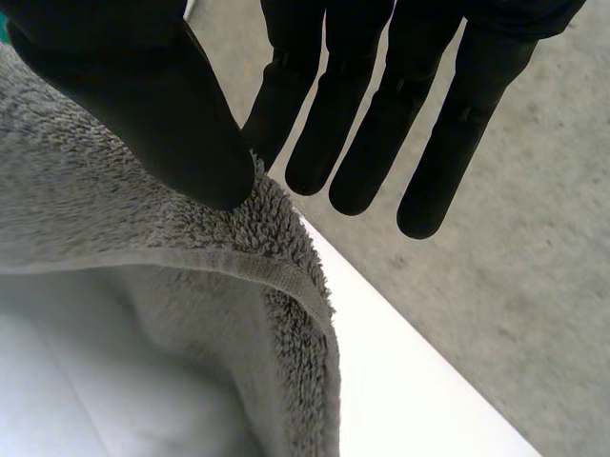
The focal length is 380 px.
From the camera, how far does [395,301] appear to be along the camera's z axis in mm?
708

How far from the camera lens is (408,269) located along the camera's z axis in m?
0.691

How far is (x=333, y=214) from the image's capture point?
0.770 m

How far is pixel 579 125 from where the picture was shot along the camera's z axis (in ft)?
1.793

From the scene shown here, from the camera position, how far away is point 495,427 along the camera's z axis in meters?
0.579

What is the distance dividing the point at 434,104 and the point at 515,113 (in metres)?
0.126

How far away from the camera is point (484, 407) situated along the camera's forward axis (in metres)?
0.605

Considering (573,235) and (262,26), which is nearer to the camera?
(573,235)

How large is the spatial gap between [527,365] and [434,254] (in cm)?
22.8

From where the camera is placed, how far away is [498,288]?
0.619m

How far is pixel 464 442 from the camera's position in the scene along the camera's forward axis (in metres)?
0.501

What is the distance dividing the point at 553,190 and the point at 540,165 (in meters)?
0.043

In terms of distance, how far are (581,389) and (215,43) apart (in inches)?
39.43

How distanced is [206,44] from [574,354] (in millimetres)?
990

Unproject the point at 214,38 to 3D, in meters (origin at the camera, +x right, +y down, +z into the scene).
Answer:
(-0.211, -0.456, 0.910)

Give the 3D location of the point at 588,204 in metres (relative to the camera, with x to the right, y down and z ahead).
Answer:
(0.421, -0.031, 0.546)

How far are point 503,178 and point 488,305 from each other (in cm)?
21.2

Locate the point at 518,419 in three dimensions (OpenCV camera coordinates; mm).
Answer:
(359, 321, 615)

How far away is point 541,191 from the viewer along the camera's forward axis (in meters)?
0.575

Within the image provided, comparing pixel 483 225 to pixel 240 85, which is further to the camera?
pixel 240 85
